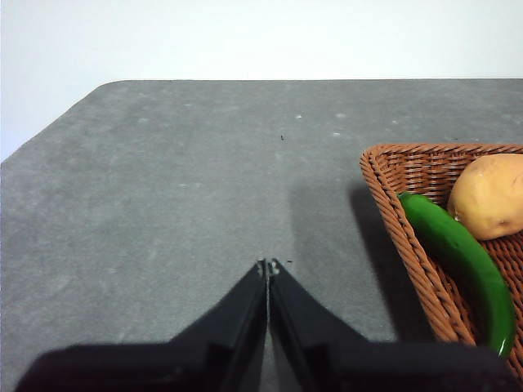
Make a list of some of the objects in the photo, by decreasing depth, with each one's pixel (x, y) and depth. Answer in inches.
1. brown wicker basket: [431, 171]; 13.7 in
2. yellow potato: [486, 198]; 11.0 in
3. green cucumber: [460, 255]; 10.1 in

